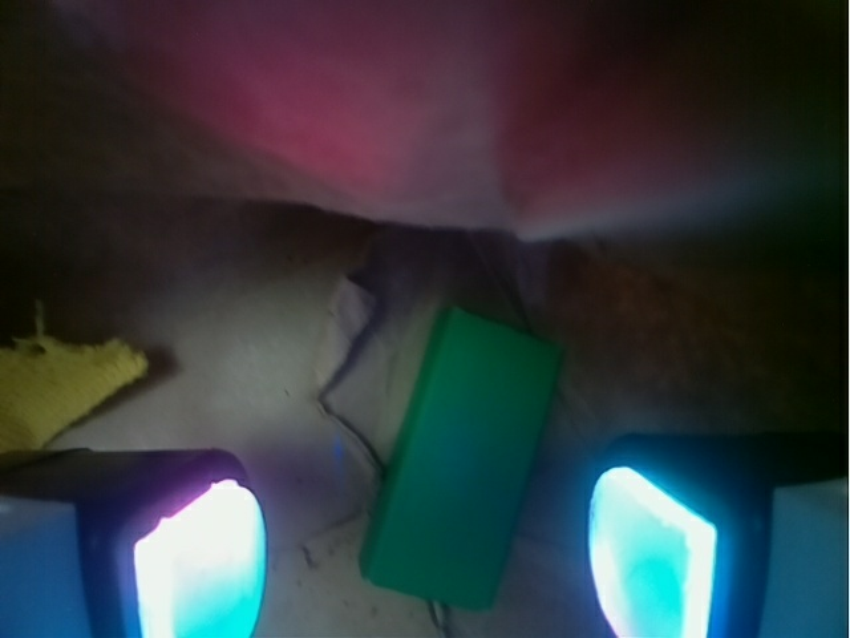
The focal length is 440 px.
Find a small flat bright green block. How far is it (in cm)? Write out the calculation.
Location: (464, 459)
Edge pixels: (421, 597), (504, 325)
Size in the image = sqrt((504 - 421)^2 + (597 - 325)^2) = 284 px
Physical size: about 6.2 cm
Distance from the camera = focal length * physical size / size in the image = 440 * 6.2 / 284 = 9.6 cm
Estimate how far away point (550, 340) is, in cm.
11.3
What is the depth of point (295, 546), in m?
0.10
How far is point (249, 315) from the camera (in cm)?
11.0
